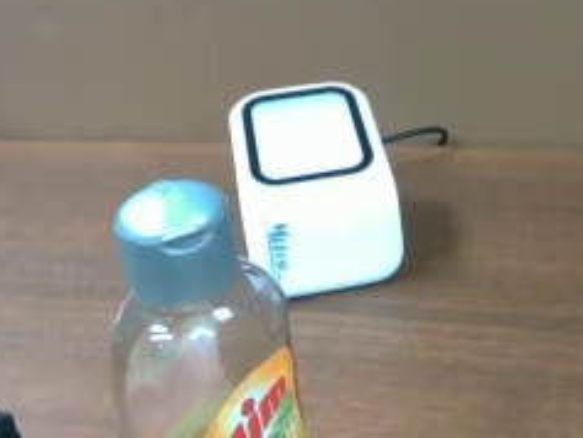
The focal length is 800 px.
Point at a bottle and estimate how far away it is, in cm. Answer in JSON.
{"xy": [202, 345], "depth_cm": 22.9}
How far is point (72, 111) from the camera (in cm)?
70.4
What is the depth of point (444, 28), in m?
0.605
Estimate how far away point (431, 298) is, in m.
0.453
